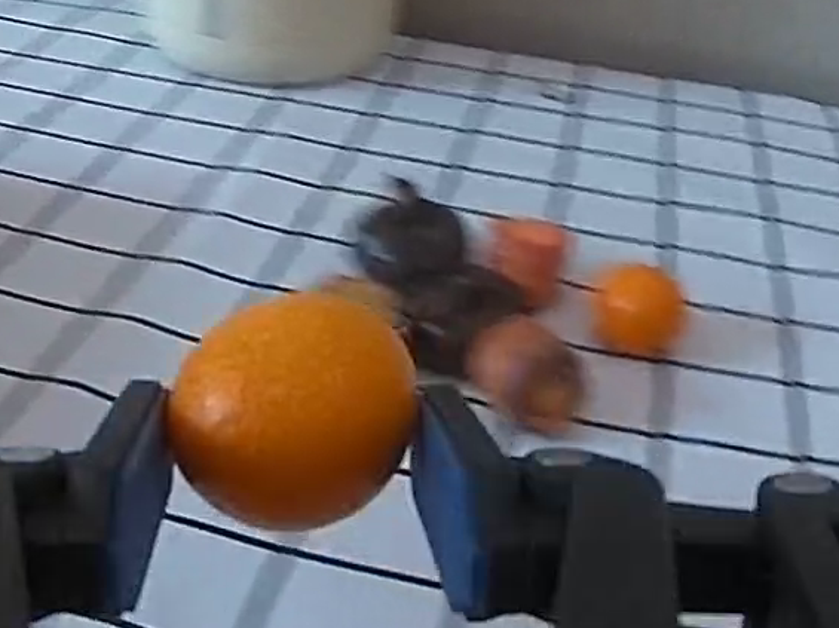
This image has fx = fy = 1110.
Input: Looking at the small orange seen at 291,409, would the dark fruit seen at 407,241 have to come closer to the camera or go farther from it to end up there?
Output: closer
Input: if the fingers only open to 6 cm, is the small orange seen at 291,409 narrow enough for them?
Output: yes
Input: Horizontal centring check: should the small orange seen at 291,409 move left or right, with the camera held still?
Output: right
